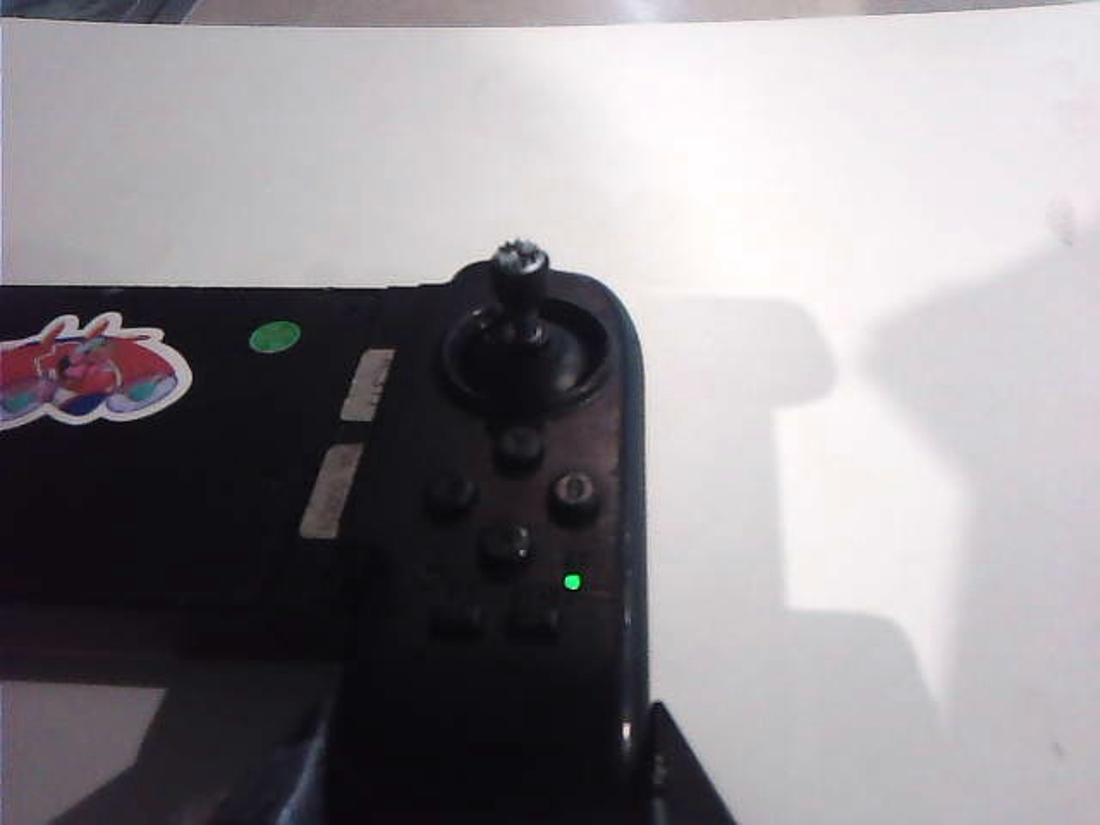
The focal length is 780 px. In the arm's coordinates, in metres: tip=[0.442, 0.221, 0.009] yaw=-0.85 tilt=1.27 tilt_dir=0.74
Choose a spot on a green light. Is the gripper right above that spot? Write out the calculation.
Green light: at (573, 583)
Where the gripper would land: (486, 714)
Offset right in the picture ≈ 0.011 m
Offset up in the picture ≈ 0.014 m
Picture right, in the arm's axes = (cos(yaw), sin(yaw)) = (cos(-0.85), sin(-0.85)) = (0.660, -0.751)
Picture up, in the arm's axes = (-sin(yaw), cos(yaw)) = (0.751, 0.660)
Move = offset right × picture right + offset up × picture up = 0.011 × (0.660, -0.751) + 0.014 × (0.751, 0.660) = (0.018, 0.001) m
Target = tip + move = (0.442, 0.221) + (0.018, 0.001) = (0.460, 0.222) m
Length of the move = √(0.018² + 0.001²) = 0.018 m
Lined up (within 0.02 m)? 0.018 < 0.02, so yes
